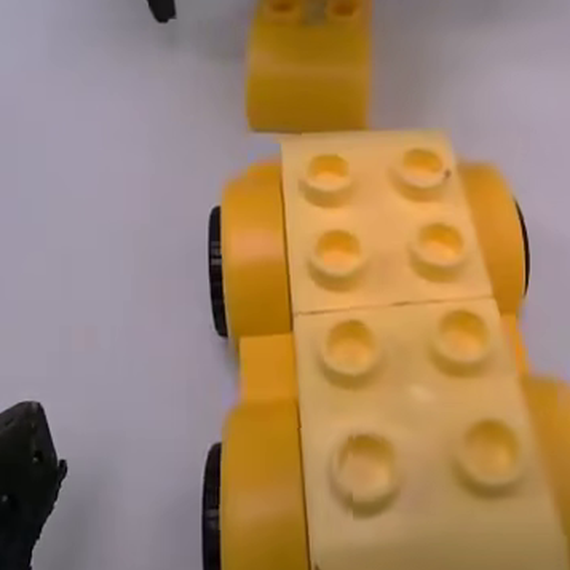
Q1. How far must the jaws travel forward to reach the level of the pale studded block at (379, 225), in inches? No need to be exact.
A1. 1

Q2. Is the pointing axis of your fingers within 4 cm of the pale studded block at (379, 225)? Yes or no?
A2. yes

